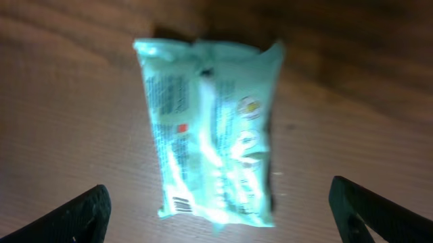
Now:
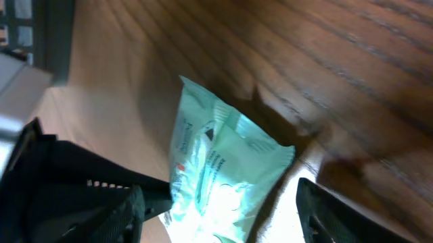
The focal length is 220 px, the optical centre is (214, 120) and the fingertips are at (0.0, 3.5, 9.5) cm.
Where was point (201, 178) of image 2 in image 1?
[214, 117]
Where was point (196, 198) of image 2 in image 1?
[213, 143]
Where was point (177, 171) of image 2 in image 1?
[177, 136]
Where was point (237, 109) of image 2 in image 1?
[207, 42]
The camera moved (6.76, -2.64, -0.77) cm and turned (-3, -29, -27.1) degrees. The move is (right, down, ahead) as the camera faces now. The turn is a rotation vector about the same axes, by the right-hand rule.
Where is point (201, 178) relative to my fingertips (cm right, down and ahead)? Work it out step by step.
Match in image 1: (214, 117)
Lens distortion: small
With the camera's turn undone = (214, 117) rotated by (3, 29, 27.1) degrees = (336, 134)
Disparity in x = 336 - 201 = 135 px
Pixels from centre = 336 - 214 = 122 px
Depth = (focal length * move right - pixels from centre * move ahead) / disparity = (220 * 6.76 - 122 * (-0.77)) / 135 = (1487.2 - (-93.94)) / 135 = 1581.14 / 135 = 11.7 cm
Right of the camera = (x - centre x) * depth / focal length = (201 - 214) * 11.7 / 220 = -0.7 cm
Down from the camera = (y - centre y) * depth / focal length = (178 - 120) * 11.7 / 220 = 3.1 cm
Offset = (right, down, depth) - fingertips = (-0.7, 3.1, 11.7) - (0.0, 3.5, 9.5) = (-0.7, -0.4, 2.2) cm
Between the fingers? no
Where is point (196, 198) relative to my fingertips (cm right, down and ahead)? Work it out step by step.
Match in image 1: (213, 143)
Lens distortion: small
With the camera's turn undone = (213, 143) rotated by (3, 29, 27.1) degrees = (320, 159)
Disparity in x = 320 - 196 = 124 px
Pixels from centre = 320 - 214 = 106 px
Depth = (focal length * move right - pixels from centre * move ahead) / disparity = (220 * 6.76 - 106 * (-0.77)) / 124 = (1487.2 - (-81.62)) / 124 = 1568.82 / 124 = 12.7 cm
Right of the camera = (x - centre x) * depth / focal length = (196 - 214) * 12.7 / 220 = -1.0 cm
Down from the camera = (y - centre y) * depth / focal length = (198 - 120) * 12.7 / 220 = 4.5 cm
Offset = (right, down, depth) - fingertips = (-1.0, 4.5, 12.7) - (0.0, 3.5, 9.5) = (-1.0, 1.0, 3.2) cm
Between the fingers? no
